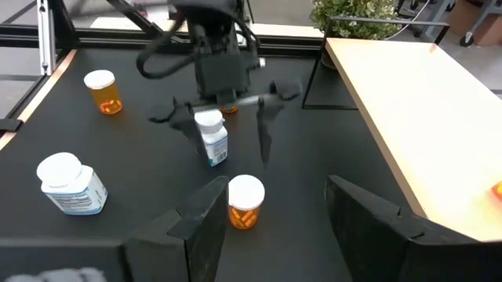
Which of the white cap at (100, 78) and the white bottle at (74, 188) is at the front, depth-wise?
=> the white bottle
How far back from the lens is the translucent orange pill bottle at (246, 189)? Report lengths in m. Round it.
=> around 0.30 metres
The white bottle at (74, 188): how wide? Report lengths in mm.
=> around 57 millimetres
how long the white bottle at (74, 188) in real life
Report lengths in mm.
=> around 92 millimetres
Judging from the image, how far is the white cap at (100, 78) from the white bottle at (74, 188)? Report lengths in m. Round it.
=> around 0.21 metres
